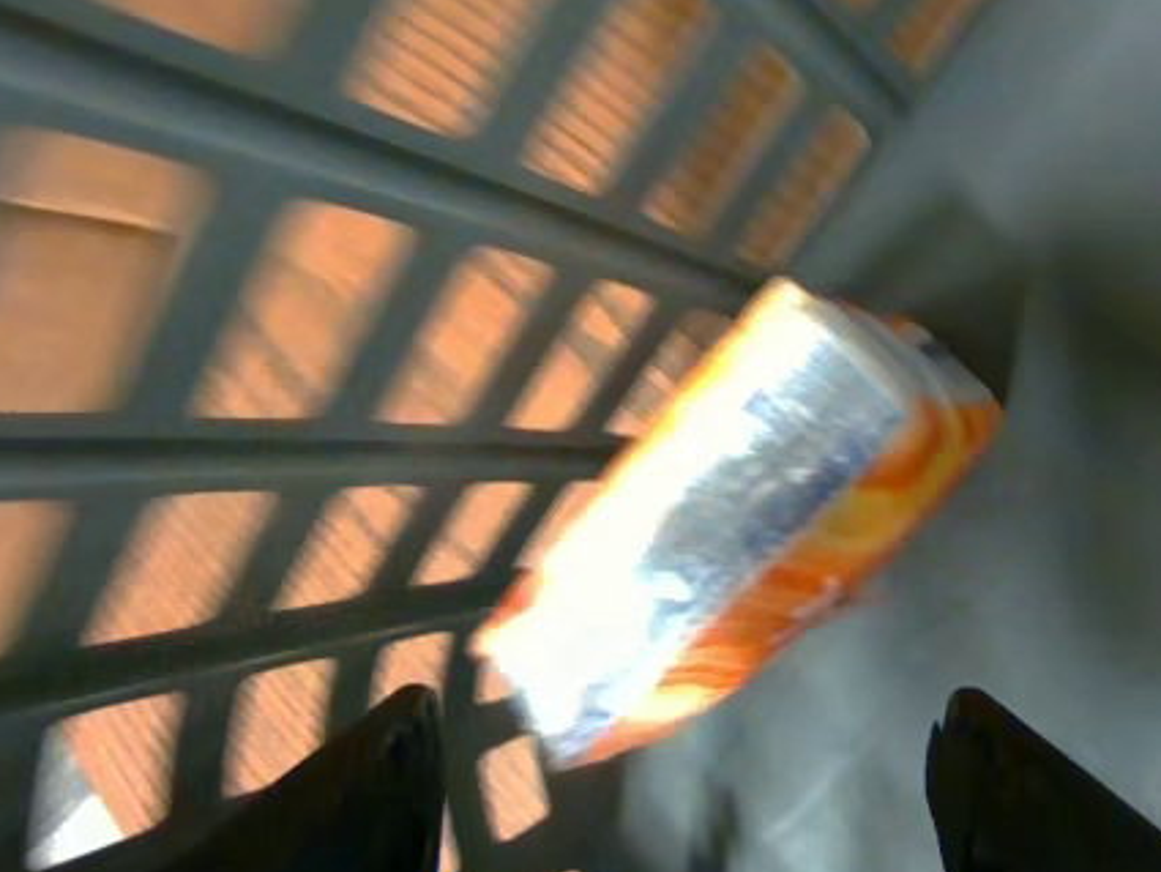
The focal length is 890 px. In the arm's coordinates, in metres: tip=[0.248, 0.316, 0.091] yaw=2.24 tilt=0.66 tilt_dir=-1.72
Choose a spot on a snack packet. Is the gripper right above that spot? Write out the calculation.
Snack packet: pixel (763, 520)
Spot straight below the gripper: (854, 624)
Offset right in the image ≈ 0.007 m (measured parallel to the ground, though from here the point appears left of the landing spot)
Offset up in the image ≈ 0.023 m
Image right, in the arm's axes = (cos(yaw), sin(yaw)) = (cos(2.24), sin(2.24)) = (-0.620, 0.784)
Image up, in the arm's axes = (-sin(yaw), cos(yaw)) = (-0.784, -0.620)
Move = offset right × image right + offset up × image up = 0.007 × (-0.620, 0.784) + 0.023 × (-0.784, -0.620) = (-0.022, -0.009) m
New position = tip + move = (0.248, 0.316) + (-0.022, -0.009) = (0.226, 0.307) m
Distance to move = √((-0.022)² + (-0.009)²) = 0.024 m
Lined up (within 0.02 m)? 0.024 ≥ 0.02, so no
